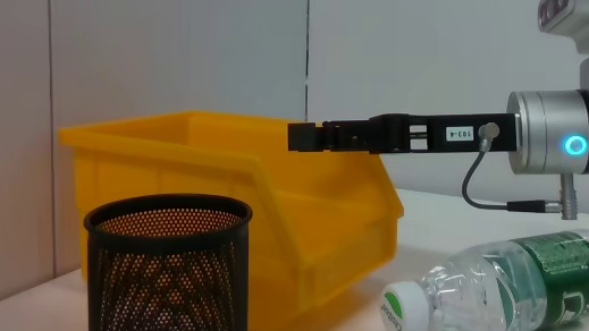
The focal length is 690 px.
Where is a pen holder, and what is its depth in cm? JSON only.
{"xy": [168, 279], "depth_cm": 32.3}
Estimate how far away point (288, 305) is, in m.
0.424
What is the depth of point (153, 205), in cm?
39.2
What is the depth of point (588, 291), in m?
0.459
